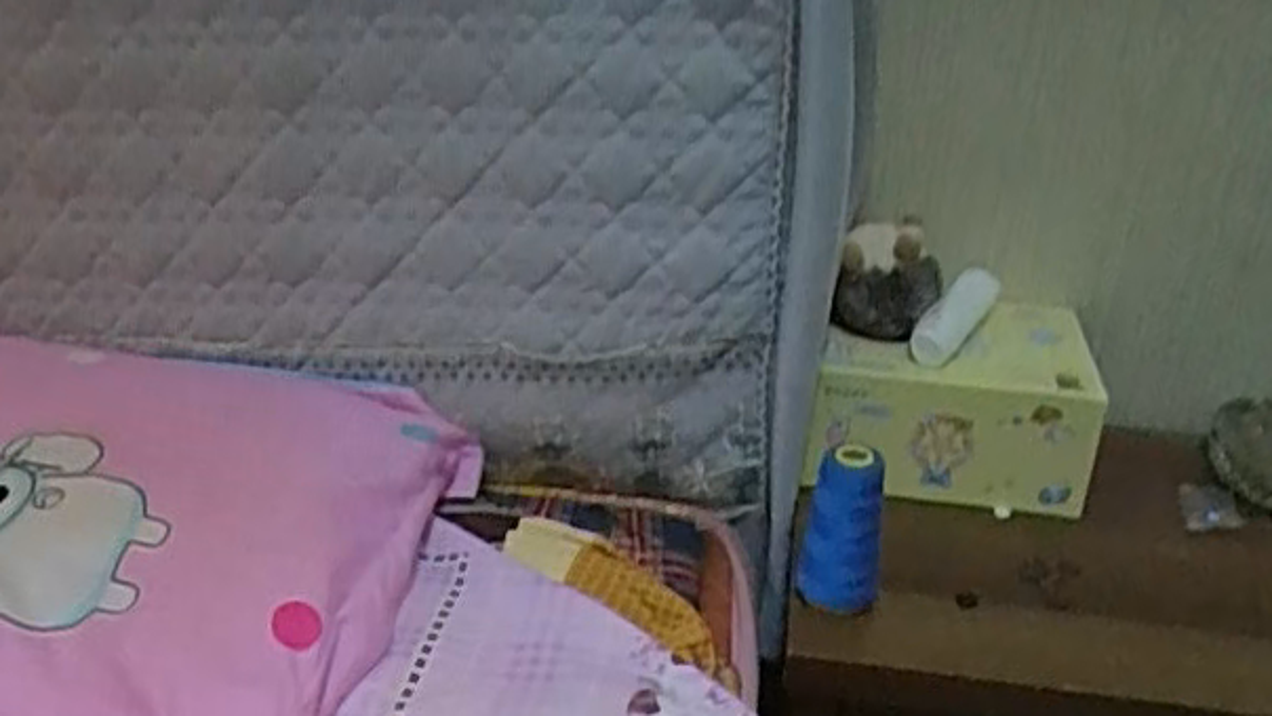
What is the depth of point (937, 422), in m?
0.862
